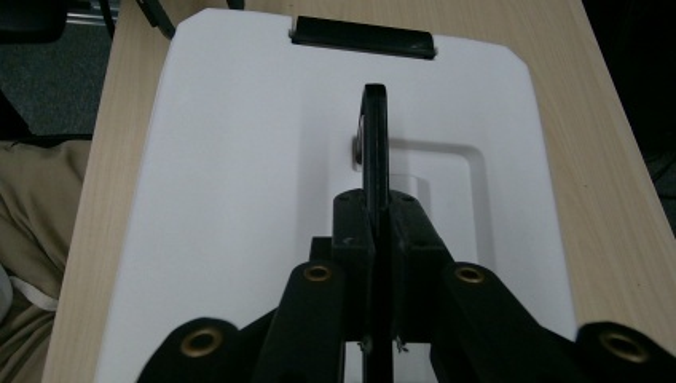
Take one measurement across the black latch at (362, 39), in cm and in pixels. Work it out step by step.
True span ≈ 1.4 cm
Edge pixels: (361, 52), (364, 25)
Span in the image = √((364 − 361)² + (52 − 25)²) = 27 px
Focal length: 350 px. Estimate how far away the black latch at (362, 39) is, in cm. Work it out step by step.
Depth = focal length × true span ÷ span in the image = 350 × 1.4 ÷ 27 = 18.1 cm
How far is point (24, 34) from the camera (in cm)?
36.6
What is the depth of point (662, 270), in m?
0.361
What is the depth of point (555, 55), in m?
0.448
